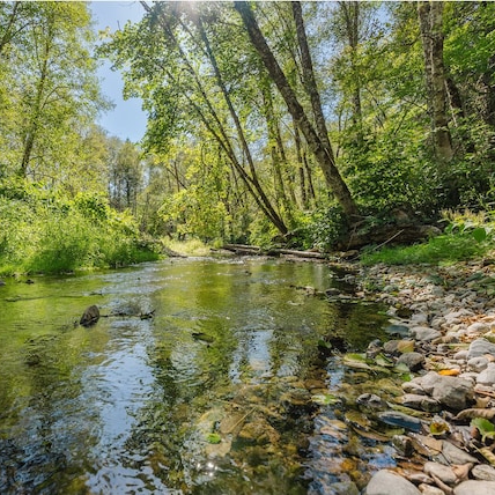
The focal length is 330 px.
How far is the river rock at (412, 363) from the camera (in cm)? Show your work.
Edges: (396, 362), (425, 362)
Real size ≈ 23.1 cm
Apparent size = 425 - 396 = 29 px
Depth = focal length * real size / apparent size = 330 * 23.1 / 29 = 262.9 cm
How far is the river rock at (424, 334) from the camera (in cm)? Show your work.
Edges: (411, 331), (441, 335)
Real size ≈ 28.9 cm
Apparent size = sqrt((441 - 411)^2 + (335 - 331)^2) = 30 px
Depth = focal length * real size / apparent size = 330 * 28.9 / 30 = 317.9 cm
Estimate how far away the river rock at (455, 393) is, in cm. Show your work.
Edges: (431, 393), (474, 393)
Real size ≈ 25.9 cm
Apparent size = 474 - 431 = 43 px
Depth = focal length * real size / apparent size = 330 * 25.9 / 43 = 198.8 cm
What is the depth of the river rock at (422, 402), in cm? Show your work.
Edges: (399, 398), (440, 407)
Real size ≈ 26.2 cm
Apparent size = sqrt((440 - 399)^2 + (407 - 398)^2) = 42 px
Depth = focal length * real size / apparent size = 330 * 26.2 / 42 = 205.9 cm
